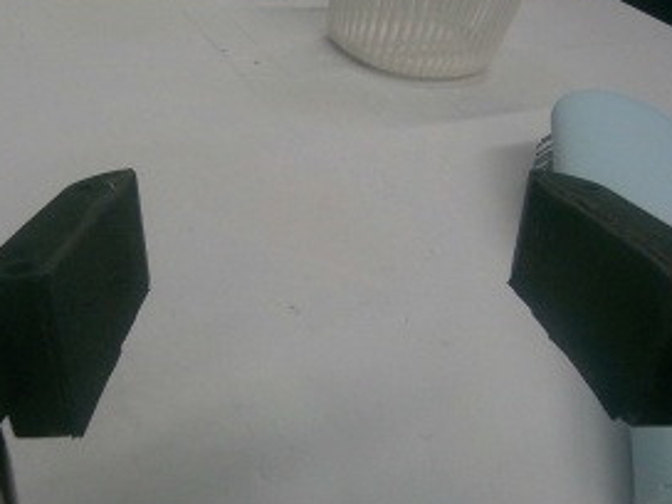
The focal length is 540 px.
1. Which lies at a shorter distance from the camera: the surface at (297, 189) or the surface at (77, 399)?
the surface at (77, 399)
2. Measure the straight-line distance from the surface at (297, 189) to the hairbrush seen at (633, 171). Round it.
6 in
3. The surface at (537, 48) is it farther from camera than the hairbrush seen at (633, 171)? Yes or no?
yes
4. Can you tell how far the surface at (310, 300) is from the camera? Round it.
8 in
